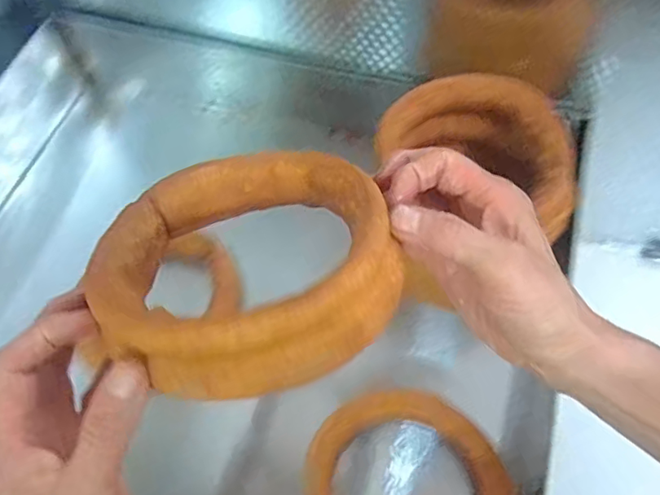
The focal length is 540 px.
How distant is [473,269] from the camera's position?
0.817 ft

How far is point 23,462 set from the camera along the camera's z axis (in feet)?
0.728

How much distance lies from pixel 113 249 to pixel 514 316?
0.656 feet

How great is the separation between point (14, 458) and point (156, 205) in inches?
5.85

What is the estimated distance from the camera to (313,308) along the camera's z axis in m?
0.211

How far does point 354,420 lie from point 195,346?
29.7 cm

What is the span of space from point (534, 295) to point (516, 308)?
0.010 meters

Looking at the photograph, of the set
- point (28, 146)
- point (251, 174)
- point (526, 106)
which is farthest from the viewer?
point (28, 146)

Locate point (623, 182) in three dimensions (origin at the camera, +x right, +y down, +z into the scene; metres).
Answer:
(0.366, -0.081, 0.674)

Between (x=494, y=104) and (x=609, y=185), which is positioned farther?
(x=609, y=185)

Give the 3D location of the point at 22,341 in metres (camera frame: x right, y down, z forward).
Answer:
(-0.133, 0.041, 0.235)

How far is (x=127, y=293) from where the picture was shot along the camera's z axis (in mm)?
250

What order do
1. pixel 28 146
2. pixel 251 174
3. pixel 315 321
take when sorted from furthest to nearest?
pixel 28 146 → pixel 251 174 → pixel 315 321

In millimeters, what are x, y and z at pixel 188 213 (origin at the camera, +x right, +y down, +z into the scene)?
(-85, -20, 325)

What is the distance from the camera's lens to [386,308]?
0.770 ft

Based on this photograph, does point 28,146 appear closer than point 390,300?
No

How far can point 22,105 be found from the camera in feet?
2.070

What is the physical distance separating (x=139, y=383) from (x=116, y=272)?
0.064 meters

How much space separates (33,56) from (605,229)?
73.4cm

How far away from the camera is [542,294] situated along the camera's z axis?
9.68 inches

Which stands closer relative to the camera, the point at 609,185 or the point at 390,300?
the point at 390,300

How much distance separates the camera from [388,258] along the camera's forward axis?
0.241 meters

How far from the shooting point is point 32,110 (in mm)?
643
